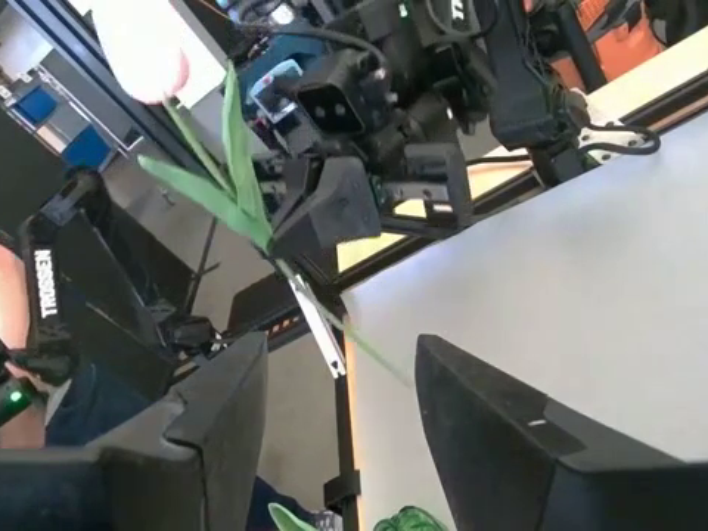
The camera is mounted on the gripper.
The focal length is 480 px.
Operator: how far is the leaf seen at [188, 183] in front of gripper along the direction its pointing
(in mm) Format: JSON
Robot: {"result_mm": 161}
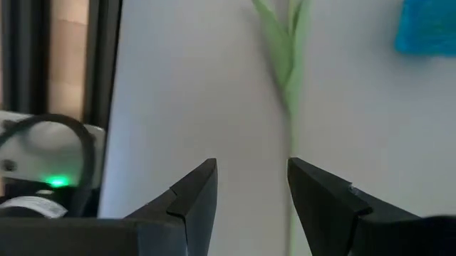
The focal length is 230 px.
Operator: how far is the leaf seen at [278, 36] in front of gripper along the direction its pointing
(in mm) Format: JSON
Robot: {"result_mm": 99}
